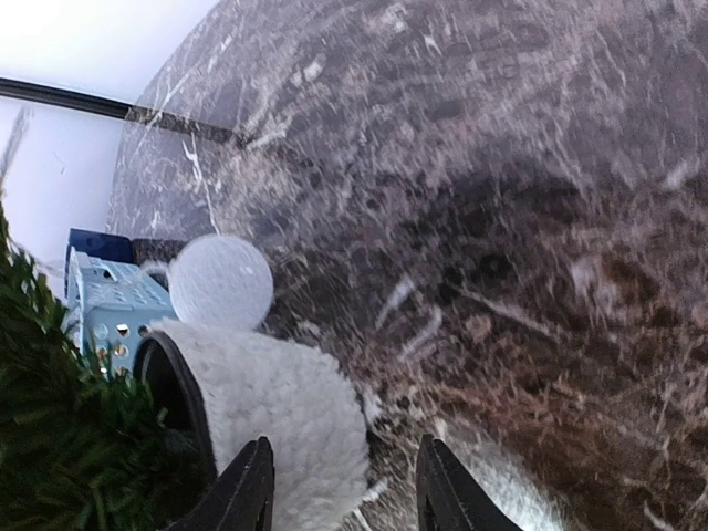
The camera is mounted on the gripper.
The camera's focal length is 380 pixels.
Q: Say how far pixel [53, 214] is from pixel [135, 510]. I need it in cm. Round it. Leave out the unit.
A: 74
Q: I want the one farther from the camera, pixel [260, 168] or pixel [53, 214].
A: pixel [53, 214]
Q: Compared to pixel [434, 503], how much farther from the lens is pixel [363, 448] (cm)? Round it. Leave out the unit.
A: 5
Q: Pick the nearer of pixel [228, 18] and pixel [135, 510].
A: pixel [135, 510]
Q: How far does pixel [378, 308] lie from the point of view of this shot (cm)? Round it. Leave out the unit.
A: 14
Q: Estimate how far pixel [378, 308] lies from pixel [434, 503] in the physical scene. I need it in cm. Round it. Leave out the unit.
A: 7
